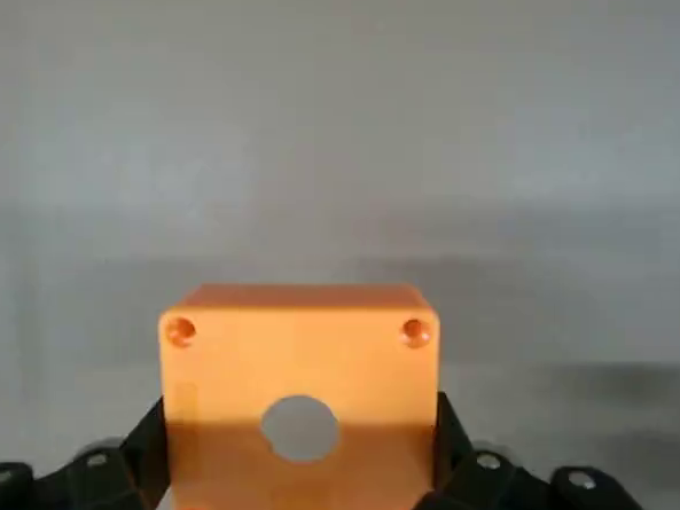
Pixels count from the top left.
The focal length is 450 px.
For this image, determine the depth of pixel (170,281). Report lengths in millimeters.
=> ~329 millimeters
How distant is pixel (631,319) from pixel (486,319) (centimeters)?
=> ~11.1 centimeters
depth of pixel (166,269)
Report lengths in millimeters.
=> ~328 millimeters
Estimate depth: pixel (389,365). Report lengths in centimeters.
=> ~12.1 centimeters
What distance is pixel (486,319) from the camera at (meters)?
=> ~0.336 meters
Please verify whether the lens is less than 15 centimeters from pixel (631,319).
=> No
